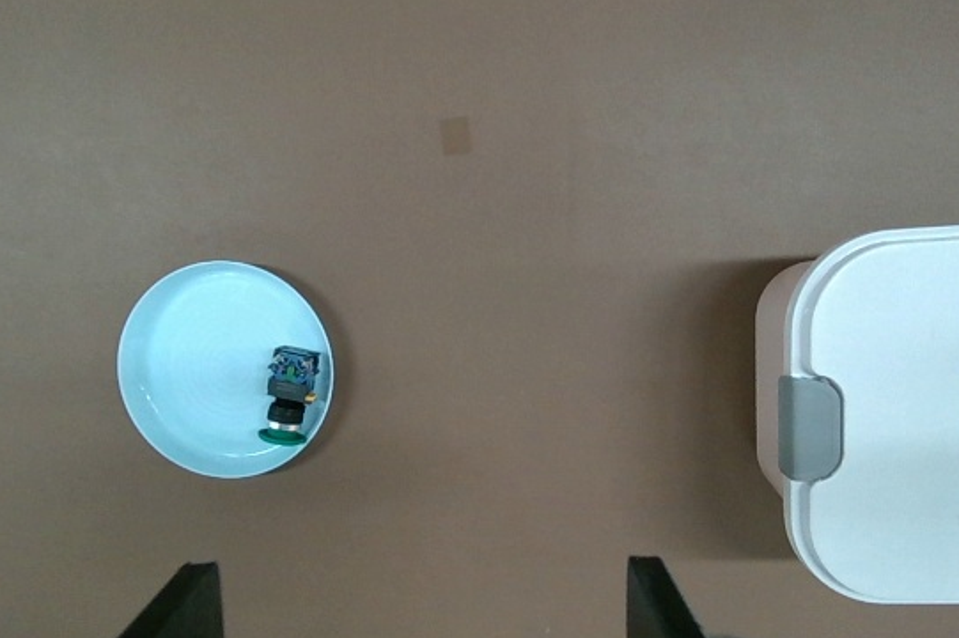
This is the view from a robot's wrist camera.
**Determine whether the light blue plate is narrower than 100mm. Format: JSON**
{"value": false}

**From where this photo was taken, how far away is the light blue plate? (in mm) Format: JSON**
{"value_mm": 592}

